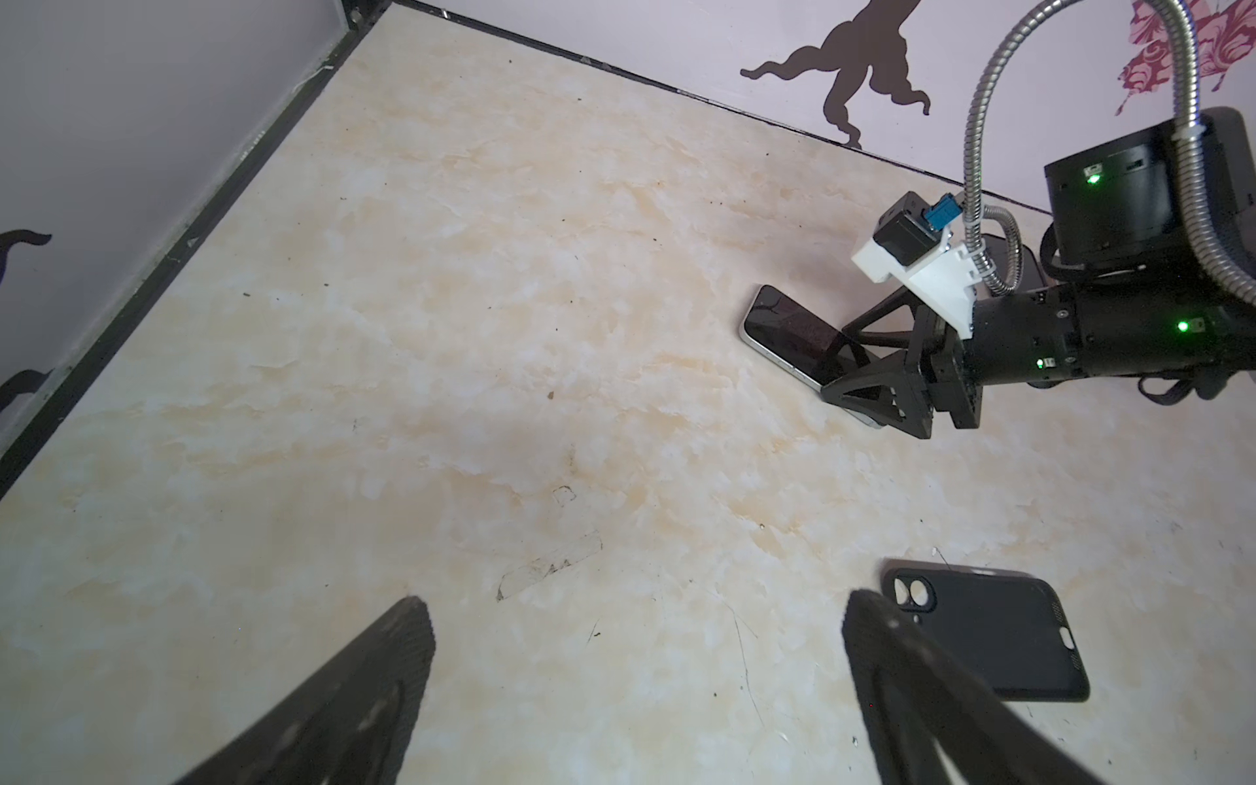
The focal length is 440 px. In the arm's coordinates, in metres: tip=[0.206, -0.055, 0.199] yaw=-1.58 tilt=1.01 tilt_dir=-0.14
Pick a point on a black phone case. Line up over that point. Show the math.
Black phone case: pixel (999, 639)
Going straight down, the gripper lands at: (565, 643)
Error right in the picture ≈ 0.310 m
Error up in the picture ≈ 0.000 m
Picture right, in the arm's axes = (cos(yaw), sin(yaw)) = (cos(-1.58), sin(-1.58)) = (-0.009, -1.000)
Picture up, in the arm's axes = (-sin(yaw), cos(yaw)) = (1.000, -0.009)
Move = error right × picture right + error up × picture up = 0.310 × (-0.009, -1.000) + 0.000 × (1.000, -0.009) = (-0.003, -0.310) m
Target = tip + move = (0.206, -0.055) + (-0.003, -0.310) = (0.203, -0.365) m
Length of the move = √((-0.003)² + (-0.310)²) = 0.310 m
Lined up before the move (within 0.02 m)? 0.310 ≥ 0.02, so no
